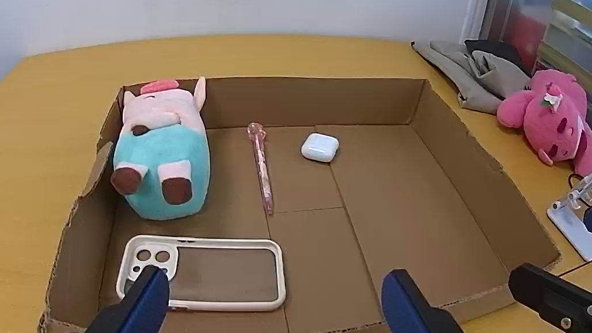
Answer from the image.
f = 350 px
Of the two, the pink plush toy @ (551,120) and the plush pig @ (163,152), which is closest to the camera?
the plush pig
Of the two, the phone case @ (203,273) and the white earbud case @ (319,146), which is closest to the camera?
the phone case
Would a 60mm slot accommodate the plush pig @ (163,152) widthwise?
nope
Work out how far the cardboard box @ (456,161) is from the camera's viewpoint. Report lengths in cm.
around 43.2cm
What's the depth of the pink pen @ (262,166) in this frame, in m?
around 0.432m
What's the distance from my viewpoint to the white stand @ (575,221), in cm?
around 38.7cm
